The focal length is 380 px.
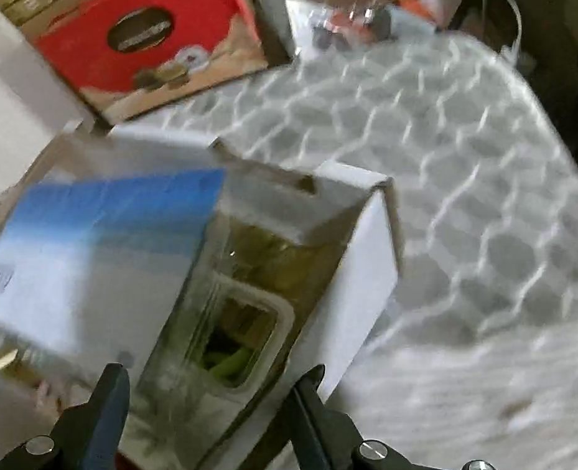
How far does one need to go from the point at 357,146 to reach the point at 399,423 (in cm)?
16.3

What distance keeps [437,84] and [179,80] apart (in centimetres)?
49.6

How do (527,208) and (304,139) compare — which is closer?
(527,208)

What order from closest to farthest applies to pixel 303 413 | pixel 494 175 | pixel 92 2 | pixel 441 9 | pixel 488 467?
pixel 488 467 → pixel 303 413 → pixel 494 175 → pixel 92 2 → pixel 441 9

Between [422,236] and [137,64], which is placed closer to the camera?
[422,236]

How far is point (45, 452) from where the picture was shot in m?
0.058

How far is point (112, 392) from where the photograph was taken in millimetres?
86

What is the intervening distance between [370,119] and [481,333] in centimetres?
15.3

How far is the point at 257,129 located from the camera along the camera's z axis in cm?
27.1

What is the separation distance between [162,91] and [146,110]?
5.4 centimetres

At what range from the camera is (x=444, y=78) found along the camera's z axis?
25.5cm

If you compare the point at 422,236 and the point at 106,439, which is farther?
the point at 422,236

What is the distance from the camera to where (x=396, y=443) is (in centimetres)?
14.7

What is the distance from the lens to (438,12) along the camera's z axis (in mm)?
565

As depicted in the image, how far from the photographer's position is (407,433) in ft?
0.485

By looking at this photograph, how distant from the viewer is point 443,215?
0.201 metres

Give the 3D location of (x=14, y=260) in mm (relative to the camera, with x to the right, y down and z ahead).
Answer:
(-156, 12, 179)

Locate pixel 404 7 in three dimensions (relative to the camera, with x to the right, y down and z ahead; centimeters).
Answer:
(22.3, -39.7, 57.1)

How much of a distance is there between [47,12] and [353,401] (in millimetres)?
749

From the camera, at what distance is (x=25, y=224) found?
193 millimetres

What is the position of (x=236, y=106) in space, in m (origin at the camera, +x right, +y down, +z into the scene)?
(-0.038, -0.103, 0.292)

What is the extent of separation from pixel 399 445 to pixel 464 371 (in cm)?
4.4

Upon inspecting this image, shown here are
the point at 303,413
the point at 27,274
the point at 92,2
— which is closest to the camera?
the point at 303,413
